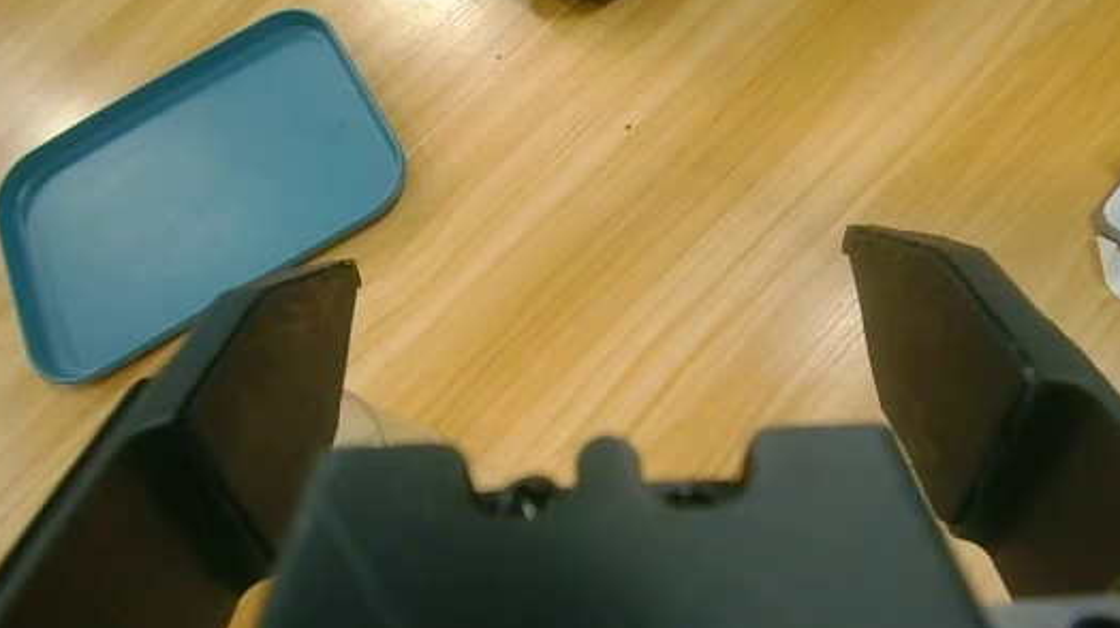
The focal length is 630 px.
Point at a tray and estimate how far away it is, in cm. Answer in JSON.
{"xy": [184, 189], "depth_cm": 39.1}
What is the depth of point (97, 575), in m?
0.06
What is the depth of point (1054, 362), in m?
0.07
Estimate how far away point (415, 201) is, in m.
0.37
